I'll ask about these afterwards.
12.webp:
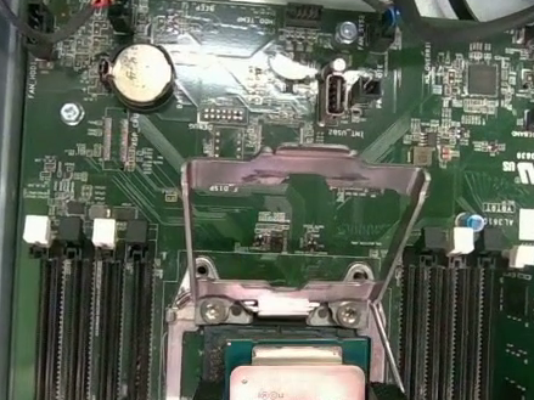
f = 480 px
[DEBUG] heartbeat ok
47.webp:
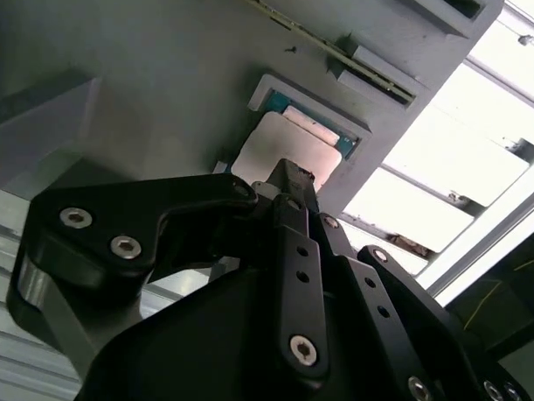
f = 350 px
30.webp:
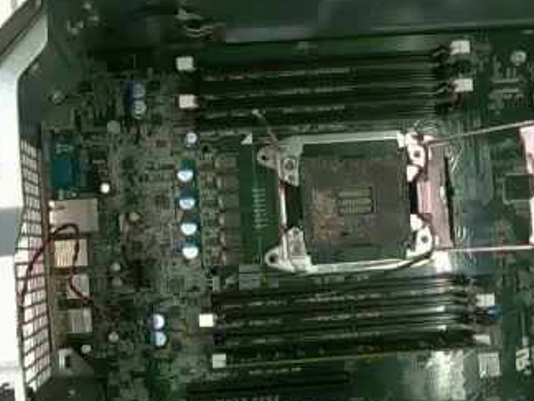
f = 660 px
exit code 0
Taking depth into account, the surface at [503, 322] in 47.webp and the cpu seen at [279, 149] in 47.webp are 167.1 cm apart.
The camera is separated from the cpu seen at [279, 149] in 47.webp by 16.2 cm.
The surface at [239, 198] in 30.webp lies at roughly 35.9 cm from the camera.
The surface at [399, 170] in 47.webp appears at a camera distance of 18.9 cm.
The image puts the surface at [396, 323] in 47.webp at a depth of 8.4 cm.
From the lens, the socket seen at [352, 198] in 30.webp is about 36.5 cm away.
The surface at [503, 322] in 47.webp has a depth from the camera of 141.8 cm.
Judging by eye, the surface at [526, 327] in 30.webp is 37.5 cm from the camera.
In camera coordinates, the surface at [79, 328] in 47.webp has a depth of 6.5 cm.
